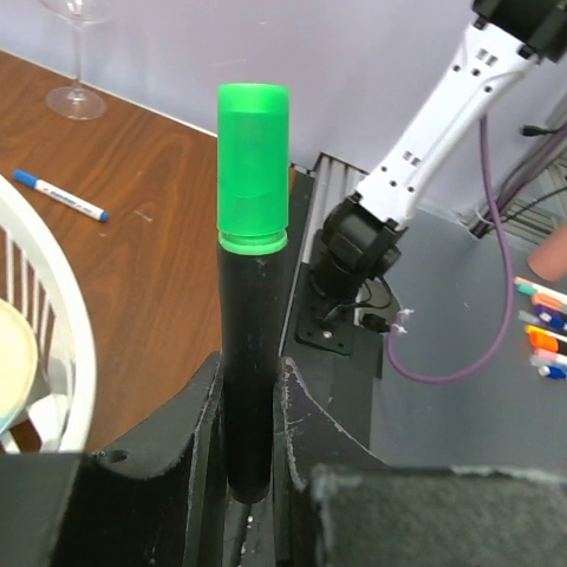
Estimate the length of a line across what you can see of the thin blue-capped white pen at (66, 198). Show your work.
Actual size: about 12.5 cm
Endpoints: (15, 173), (108, 219)
Size in the image = sqrt((108 - 15)^2 + (219 - 173)^2) = 104 px
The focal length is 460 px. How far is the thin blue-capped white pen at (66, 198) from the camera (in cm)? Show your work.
Distance from the camera = focal length * actual size / size in the image = 460 * 12.5 / 104 = 55.3 cm
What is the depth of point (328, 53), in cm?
68.3
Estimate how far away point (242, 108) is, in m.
0.091
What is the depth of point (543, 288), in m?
0.749
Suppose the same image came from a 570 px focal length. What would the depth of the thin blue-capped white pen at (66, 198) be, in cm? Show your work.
Distance from the camera = focal length * actual size / size in the image = 570 * 12.5 / 104 = 68.5 cm
